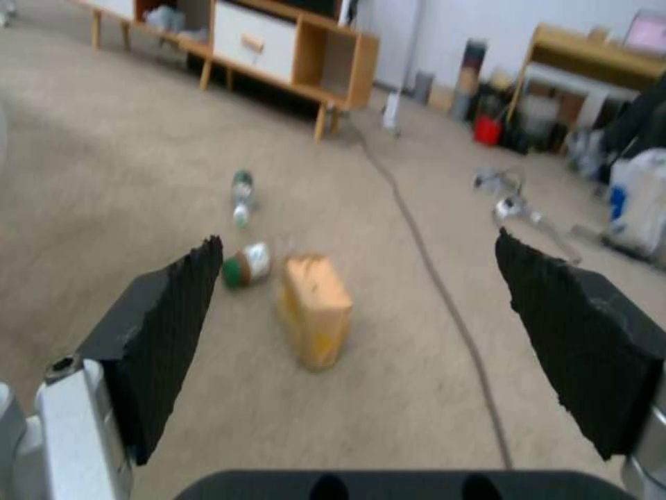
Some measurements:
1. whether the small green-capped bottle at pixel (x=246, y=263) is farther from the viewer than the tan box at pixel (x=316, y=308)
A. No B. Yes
B
